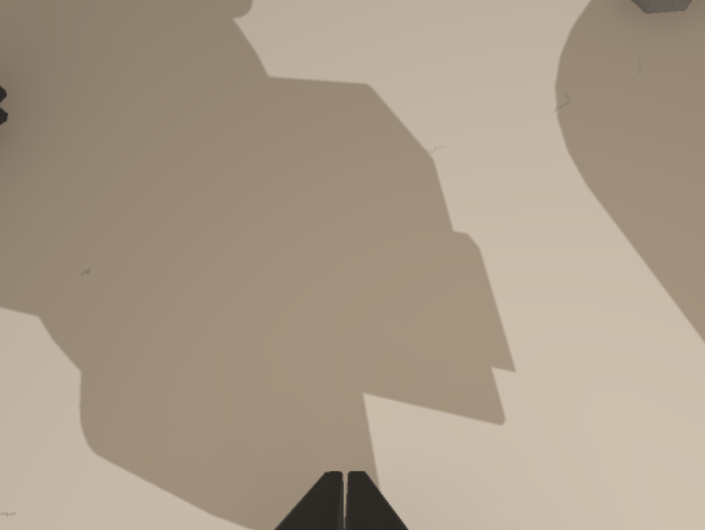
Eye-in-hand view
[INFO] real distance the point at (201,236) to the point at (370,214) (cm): 3.6
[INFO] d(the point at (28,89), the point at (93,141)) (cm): 3.2
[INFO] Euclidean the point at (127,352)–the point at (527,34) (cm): 10.6
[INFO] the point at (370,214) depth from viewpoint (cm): 10.2
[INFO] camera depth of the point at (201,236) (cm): 10.9
